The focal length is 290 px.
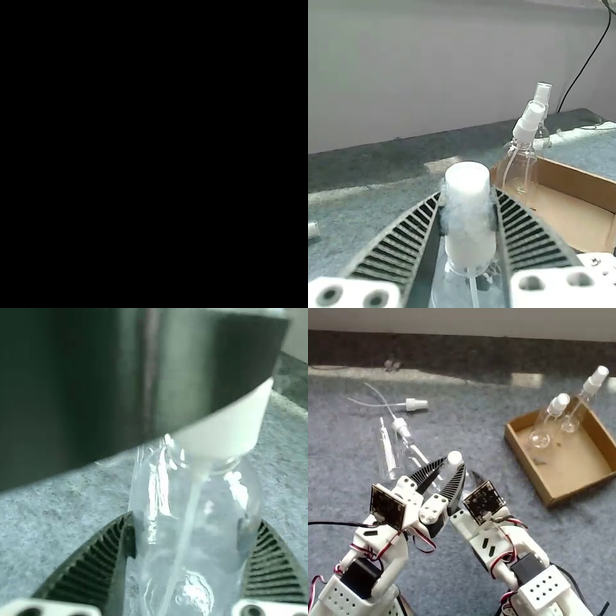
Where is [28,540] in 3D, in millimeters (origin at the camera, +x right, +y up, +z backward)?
(-79, -50, -190)

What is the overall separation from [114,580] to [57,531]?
0.380 feet

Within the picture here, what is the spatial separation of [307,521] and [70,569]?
193 millimetres

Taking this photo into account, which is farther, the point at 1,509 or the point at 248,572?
the point at 1,509

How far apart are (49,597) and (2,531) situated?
13.5cm

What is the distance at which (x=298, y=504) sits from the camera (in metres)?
0.228

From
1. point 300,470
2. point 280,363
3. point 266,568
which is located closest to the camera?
point 266,568

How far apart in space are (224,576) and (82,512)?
121 millimetres

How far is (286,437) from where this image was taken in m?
0.283

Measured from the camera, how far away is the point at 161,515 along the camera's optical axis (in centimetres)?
11.4

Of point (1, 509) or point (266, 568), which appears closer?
point (266, 568)

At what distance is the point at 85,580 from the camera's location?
0.286 feet

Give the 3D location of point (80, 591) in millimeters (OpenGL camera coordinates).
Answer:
(-21, -36, -83)

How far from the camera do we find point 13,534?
7.55 inches

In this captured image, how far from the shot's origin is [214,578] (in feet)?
0.383

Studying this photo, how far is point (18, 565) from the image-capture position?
179 millimetres

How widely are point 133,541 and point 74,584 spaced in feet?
0.125

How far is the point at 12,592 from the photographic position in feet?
0.551

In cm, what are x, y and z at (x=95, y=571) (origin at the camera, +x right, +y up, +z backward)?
(-1.8, -3.4, -9.2)

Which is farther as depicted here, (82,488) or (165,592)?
(82,488)

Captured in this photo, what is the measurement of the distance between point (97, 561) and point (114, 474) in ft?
0.459

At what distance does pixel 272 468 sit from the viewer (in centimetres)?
25.2

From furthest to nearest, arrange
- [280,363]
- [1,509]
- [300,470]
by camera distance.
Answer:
[280,363] → [300,470] → [1,509]
